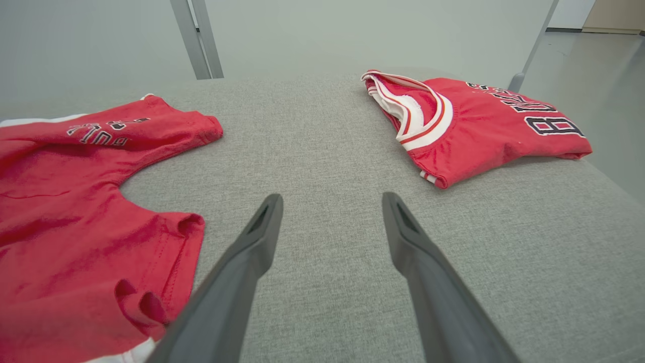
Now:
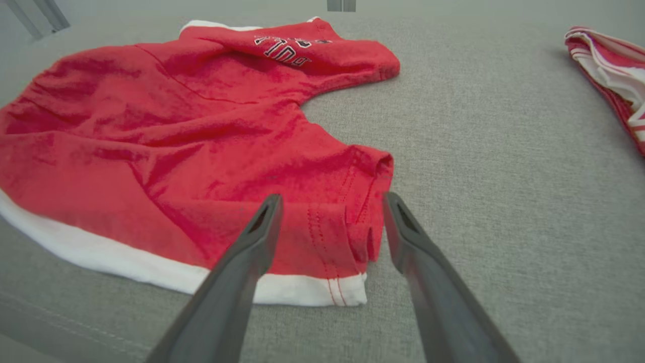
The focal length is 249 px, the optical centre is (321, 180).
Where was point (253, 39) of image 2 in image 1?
[66, 130]
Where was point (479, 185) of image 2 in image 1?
[282, 220]
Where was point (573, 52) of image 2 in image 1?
[369, 90]
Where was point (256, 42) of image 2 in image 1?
[68, 133]
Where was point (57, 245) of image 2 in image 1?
out of view
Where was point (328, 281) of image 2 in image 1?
[122, 355]
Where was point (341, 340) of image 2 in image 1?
out of view
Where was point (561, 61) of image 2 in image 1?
[363, 98]
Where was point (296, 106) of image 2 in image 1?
[112, 186]
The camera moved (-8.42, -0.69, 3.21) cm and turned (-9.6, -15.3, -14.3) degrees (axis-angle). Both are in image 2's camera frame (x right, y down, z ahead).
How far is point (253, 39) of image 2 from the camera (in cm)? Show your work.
Match in image 1: (66, 130)
Lens distortion: too large to triangulate
Depth ≈ 21.6 cm
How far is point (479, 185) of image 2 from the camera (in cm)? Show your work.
Match in image 1: (282, 220)
Lens distortion: small
Corrected for the turn = (282, 220) rotated by (9.6, 15.3, 14.3) degrees = (345, 176)
Parallax in x = 345 − 479 = -134 px
Pixels from centre = 345 − 321 = 24 px
Depth = (focal length × move right − pixels from centre × move ahead) / parallax = (249 × (-8.42) − 24 × 3.21) / (-134) = (-2096.58 − 77.04) / (-134) = -2173.62 / (-134) = 16.2 cm
